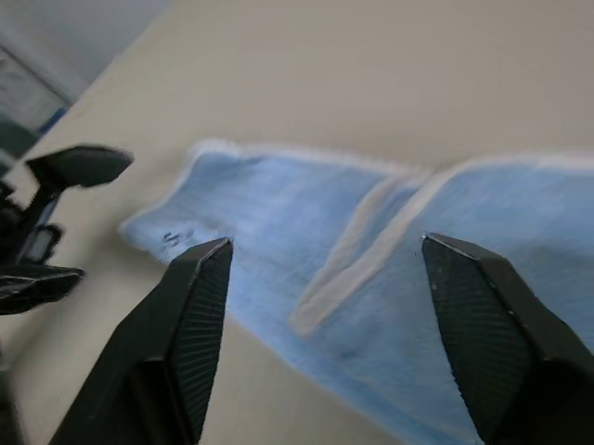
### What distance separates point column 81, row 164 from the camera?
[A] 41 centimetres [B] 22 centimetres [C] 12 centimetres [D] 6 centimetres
B

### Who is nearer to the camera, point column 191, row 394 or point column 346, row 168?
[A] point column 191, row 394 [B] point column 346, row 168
A

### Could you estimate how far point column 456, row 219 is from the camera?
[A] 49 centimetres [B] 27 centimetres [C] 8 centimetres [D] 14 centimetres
D

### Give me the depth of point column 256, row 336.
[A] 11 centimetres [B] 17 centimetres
B

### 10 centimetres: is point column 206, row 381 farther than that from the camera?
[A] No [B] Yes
A

